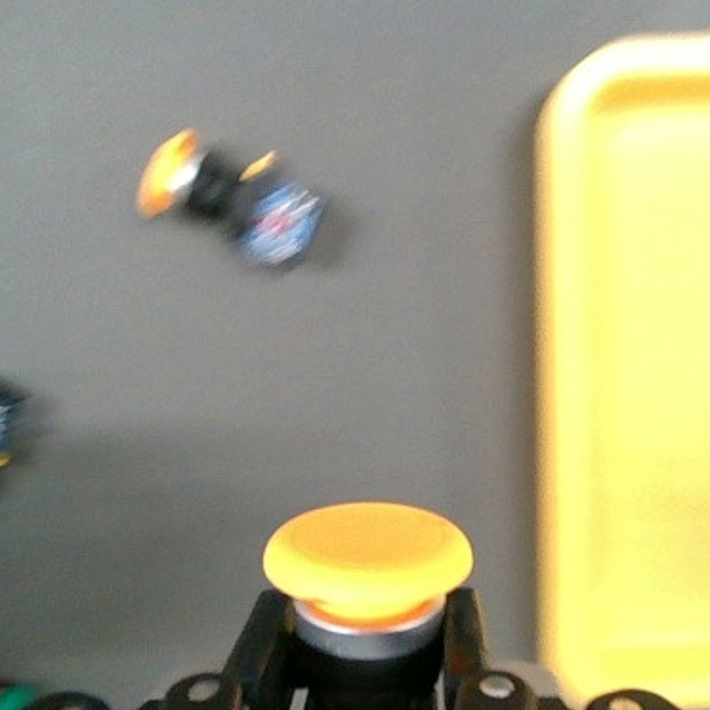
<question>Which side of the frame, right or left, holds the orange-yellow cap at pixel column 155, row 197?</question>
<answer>Left.</answer>
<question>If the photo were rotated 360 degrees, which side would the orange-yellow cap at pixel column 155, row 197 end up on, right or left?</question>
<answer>Left.</answer>
